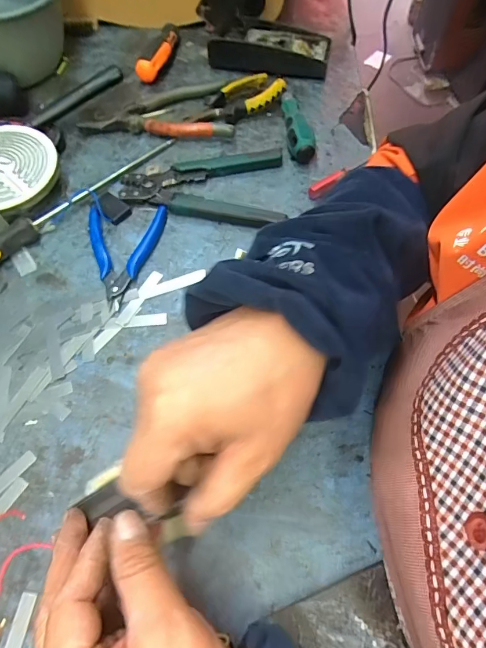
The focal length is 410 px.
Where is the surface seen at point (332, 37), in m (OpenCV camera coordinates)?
(0.132, -0.421, 0.610)

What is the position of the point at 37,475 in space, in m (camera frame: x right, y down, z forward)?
(-0.162, 0.120, 0.328)

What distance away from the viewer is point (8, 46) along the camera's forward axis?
1.641 feet

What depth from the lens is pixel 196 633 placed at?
19.5 cm

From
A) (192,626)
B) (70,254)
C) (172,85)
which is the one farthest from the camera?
(172,85)

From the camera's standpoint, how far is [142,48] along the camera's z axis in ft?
2.01

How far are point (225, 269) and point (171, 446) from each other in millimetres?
98

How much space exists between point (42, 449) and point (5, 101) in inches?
16.77

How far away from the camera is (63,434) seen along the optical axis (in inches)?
13.50

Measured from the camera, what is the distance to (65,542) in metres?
0.24

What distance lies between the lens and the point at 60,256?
0.42 metres

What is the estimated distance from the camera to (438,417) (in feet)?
0.76

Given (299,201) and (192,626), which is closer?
(192,626)

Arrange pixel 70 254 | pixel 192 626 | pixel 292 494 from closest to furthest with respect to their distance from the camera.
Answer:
pixel 192 626
pixel 292 494
pixel 70 254

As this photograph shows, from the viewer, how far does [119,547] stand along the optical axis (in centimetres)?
22.2

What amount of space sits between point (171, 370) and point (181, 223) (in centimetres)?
27.9

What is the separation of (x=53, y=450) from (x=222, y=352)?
215 mm

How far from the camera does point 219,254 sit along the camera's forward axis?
42.5 centimetres

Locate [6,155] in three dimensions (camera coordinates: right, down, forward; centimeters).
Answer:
(-25.2, -17.9, 44.0)

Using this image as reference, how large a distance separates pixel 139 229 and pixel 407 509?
355mm

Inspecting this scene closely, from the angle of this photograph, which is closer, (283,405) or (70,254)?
(283,405)

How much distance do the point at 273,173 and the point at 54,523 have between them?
405mm

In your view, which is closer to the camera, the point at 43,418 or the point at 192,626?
the point at 192,626
